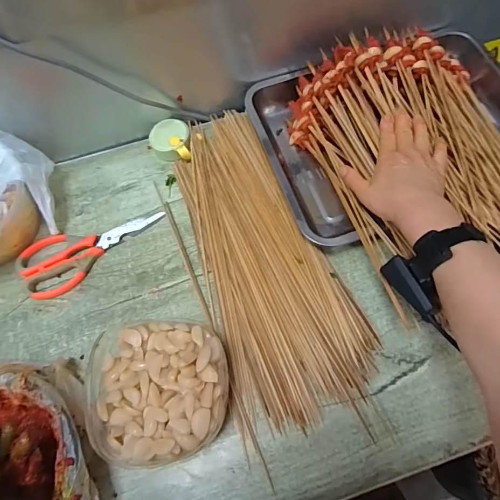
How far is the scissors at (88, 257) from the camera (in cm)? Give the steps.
Opposite edges: (24, 280), (163, 211)
True span across the view ≈ 21.9 cm
Span in the image = √((163 − 24)² + (280 − 211)²) = 155 px
Focal length ≈ 380 px
Depth = focal length × true span / span in the image = 380 × 21.9 / 155 = 53.7 cm
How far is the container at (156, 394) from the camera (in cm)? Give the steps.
Opposite edges: (156, 320), (156, 466)
True span across the view ≈ 16.3 cm
Span in the image = 466 − 320 = 146 px
Depth = focal length × true span / span in the image = 380 × 16.3 / 146 = 42.4 cm
